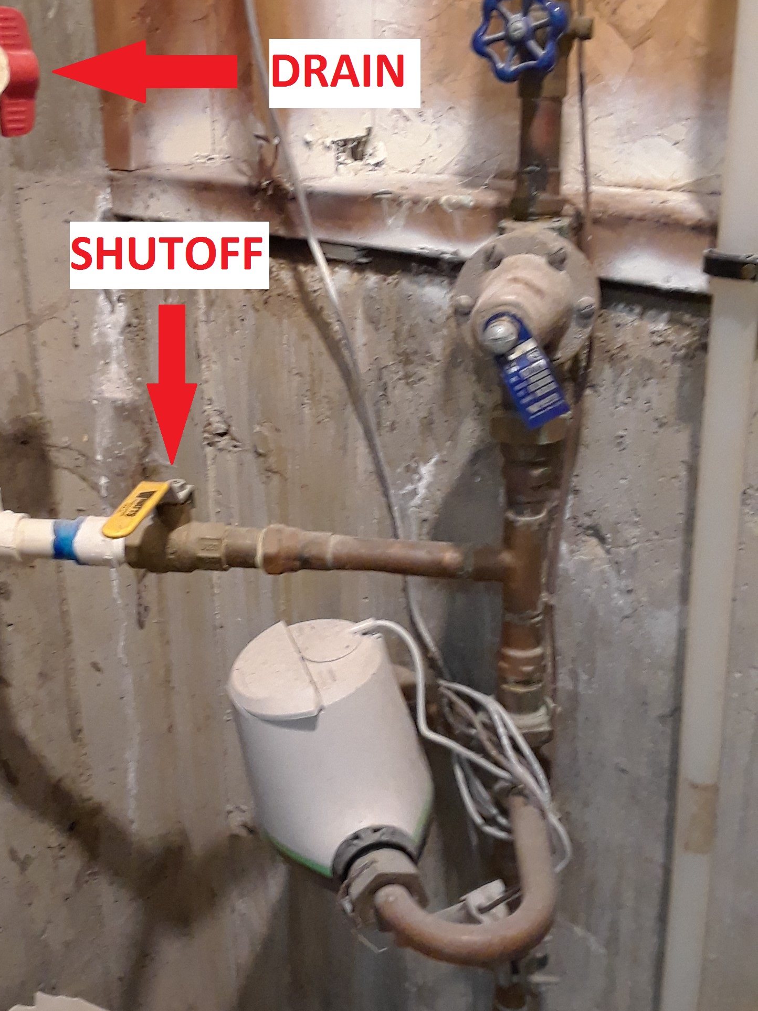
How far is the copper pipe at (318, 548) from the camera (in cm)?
76.4
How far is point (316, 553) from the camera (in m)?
0.747
